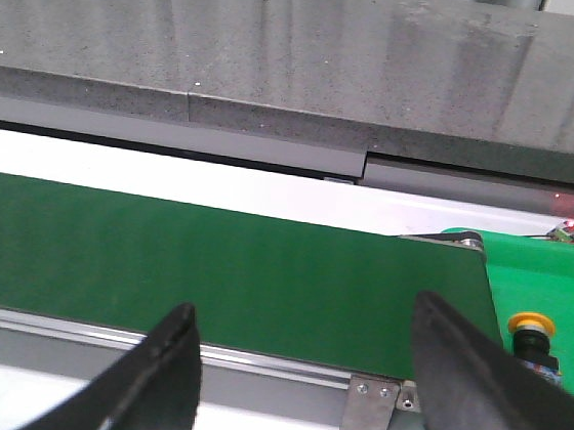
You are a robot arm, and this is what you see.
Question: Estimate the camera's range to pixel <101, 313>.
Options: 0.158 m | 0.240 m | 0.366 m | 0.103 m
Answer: 0.366 m

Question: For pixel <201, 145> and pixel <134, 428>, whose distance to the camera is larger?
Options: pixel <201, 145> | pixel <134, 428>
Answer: pixel <201, 145>

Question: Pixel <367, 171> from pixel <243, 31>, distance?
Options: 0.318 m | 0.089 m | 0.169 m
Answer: 0.318 m

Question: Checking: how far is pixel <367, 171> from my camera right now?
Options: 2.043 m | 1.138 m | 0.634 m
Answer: 0.634 m

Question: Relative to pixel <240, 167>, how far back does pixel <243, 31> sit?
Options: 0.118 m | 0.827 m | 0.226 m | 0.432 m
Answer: 0.118 m

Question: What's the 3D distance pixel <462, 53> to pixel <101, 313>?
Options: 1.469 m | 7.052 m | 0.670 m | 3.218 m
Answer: 0.670 m

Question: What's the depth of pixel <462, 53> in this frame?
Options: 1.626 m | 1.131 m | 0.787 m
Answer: 0.787 m

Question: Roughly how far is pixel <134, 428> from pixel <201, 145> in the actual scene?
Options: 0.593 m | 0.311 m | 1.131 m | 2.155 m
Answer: 0.593 m

